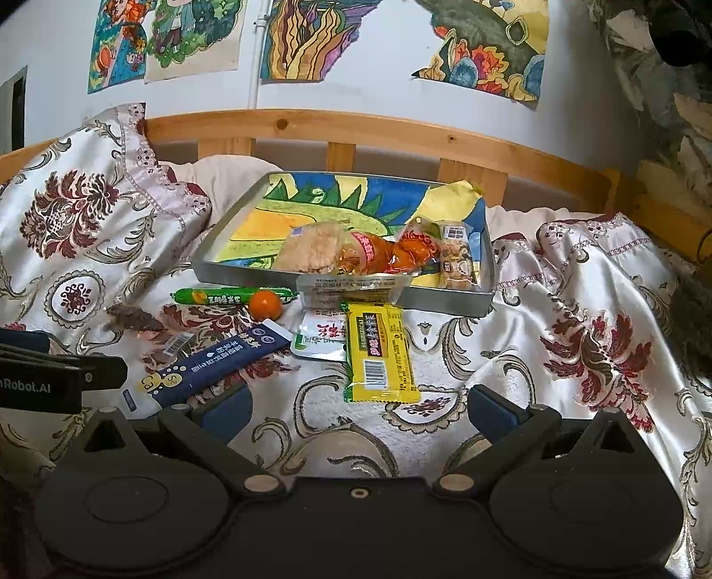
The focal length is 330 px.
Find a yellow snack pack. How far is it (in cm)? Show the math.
Location: (377, 342)
Opposite edges: (347, 353), (407, 352)
Span in pixels = √((407 - 347)² + (353 - 352)²) = 60 px
True span ≈ 4.9 cm
Depth = focal length × true span / span in pixels = 330 × 4.9 / 60 = 27.0 cm
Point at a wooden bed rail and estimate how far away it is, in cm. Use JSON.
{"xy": [480, 159], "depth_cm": 48.0}
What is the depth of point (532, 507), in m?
0.04
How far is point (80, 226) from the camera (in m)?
0.34
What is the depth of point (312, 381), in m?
0.25
